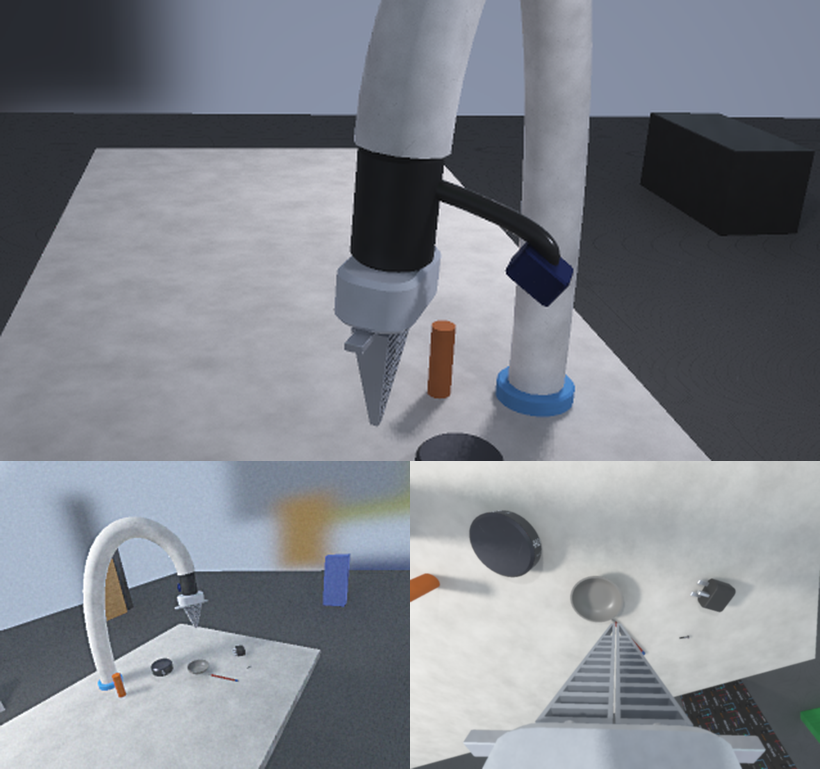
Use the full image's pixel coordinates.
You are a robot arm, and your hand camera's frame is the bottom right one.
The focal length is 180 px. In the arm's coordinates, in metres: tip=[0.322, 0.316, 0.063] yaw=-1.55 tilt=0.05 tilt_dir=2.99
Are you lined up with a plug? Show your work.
Plug: pixel (714, 594)
Spot straight below the gripper: (617, 566)
Offset right in the image: about 0.148 m
Offset up in the image: about -0.030 m
Image right, in the arm's axes = (cos(yaw), sin(yaw)) = (cos(-1.55), sin(-1.55)) = (0.021, -1.000)
Image up, in the arm's axes = (-sin(yaw), cos(yaw)) = (1.000, 0.021)
Move = offset right * image right + offset up * image up = 0.148 * (0.021, -1.000) + (-0.030) * (1.000, 0.021) = (-0.027, -0.149) m
Target = tip + move = (0.322, 0.316) + (-0.027, -0.149) = (0.295, 0.167) m
Distance to move = sqrt((-0.027)^2 + (-0.149)^2) = 0.151 m
Lined up (within 0.02 m)? 0.151 >= 0.02, so no
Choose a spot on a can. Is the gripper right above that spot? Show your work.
Can: pixel (505, 543)
Spot straight below the gripper: (617, 566)
Offset right in the image: about -0.148 m
Offset up in the image: about 0.041 m
Image right, in the arm's axes = (cos(yaw), sin(yaw)) = (cos(-1.55), sin(-1.55)) = (0.021, -1.000)
Image up, in the arm's axes = (-sin(yaw), cos(yaw)) = (1.000, 0.021)
Move = offset right * image right + offset up * image up = -0.148 * (0.021, -1.000) + 0.041 * (1.000, 0.021) = (0.038, 0.149) m
Target = tip + move = (0.322, 0.316) + (0.038, 0.149) = (0.360, 0.465) m
Distance to move = sqrt(0.038^2 + 0.149^2) = 0.154 m
Lined up (within 0.02 m)? 0.154 >= 0.02, so no
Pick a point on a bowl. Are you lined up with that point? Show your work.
Bowl: pixel (596, 599)
Spot straight below the gripper: (617, 566)
Offset right in the image: about -0.035 m
Offset up in the image: about -0.058 m
Image right, in the arm's axes = (cos(yaw), sin(yaw)) = (cos(-1.55), sin(-1.55)) = (0.021, -1.000)
Image up, in the arm's axes = (-sin(yaw), cos(yaw)) = (1.000, 0.021)
Move = offset right * image right + offset up * image up = -0.035 * (0.021, -1.000) + (-0.058) * (1.000, 0.021) = (-0.059, 0.034) m
Target = tip + move = (0.322, 0.316) + (-0.059, 0.034) = (0.263, 0.350) m
Distance to move = sqrt((-0.059)^2 + 0.034^2) = 0.068 m
Lined up (within 0.02 m)? 0.068 >= 0.02, so no
